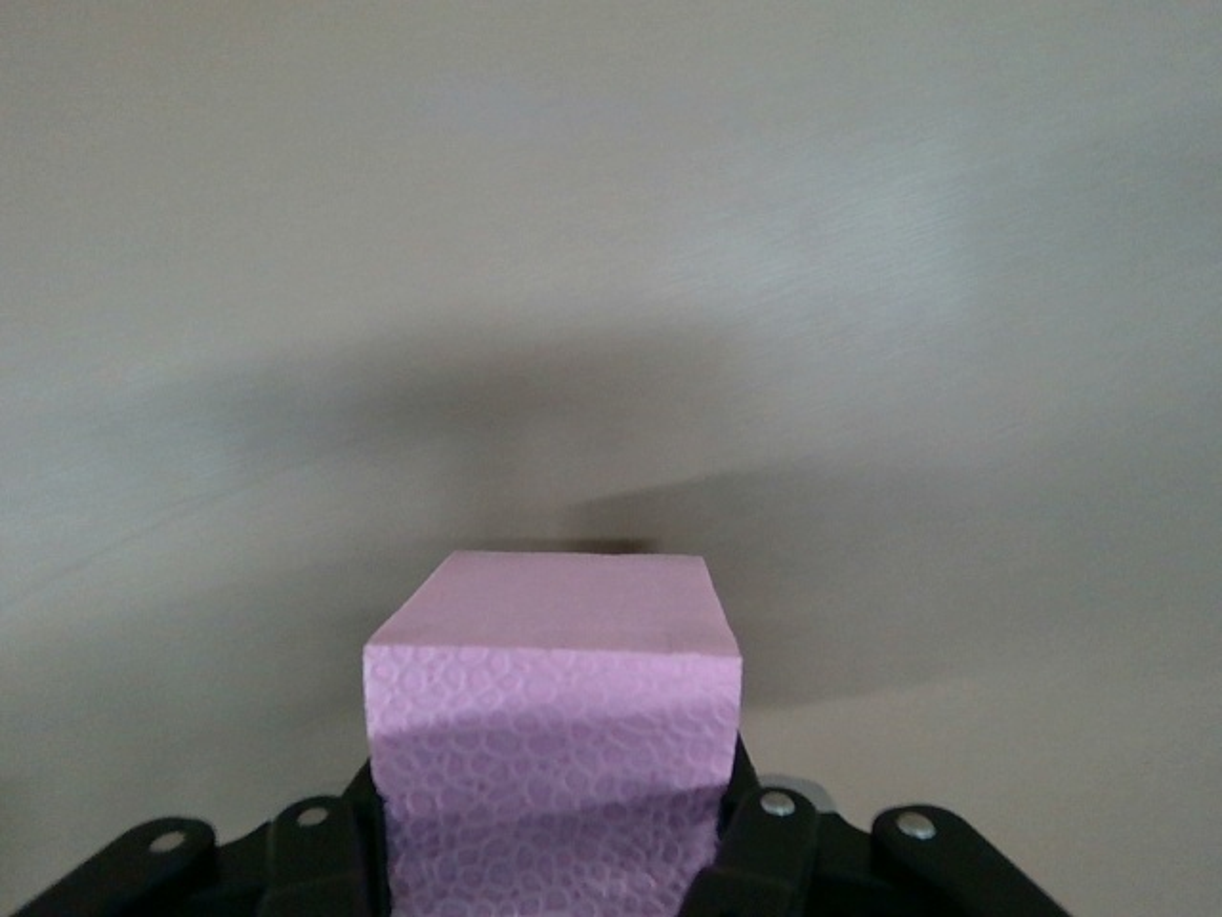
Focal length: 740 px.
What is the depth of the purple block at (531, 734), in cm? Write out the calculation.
True size ≈ 5.9 cm
Edges: (369, 734), (734, 734)
Apparent size = 734 − 369 = 365 px
Distance = focal length × true size / apparent size = 740 × 5.9 / 365 = 12.0 cm
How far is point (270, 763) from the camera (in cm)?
22.5
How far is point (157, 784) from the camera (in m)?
0.229
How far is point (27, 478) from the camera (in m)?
0.213
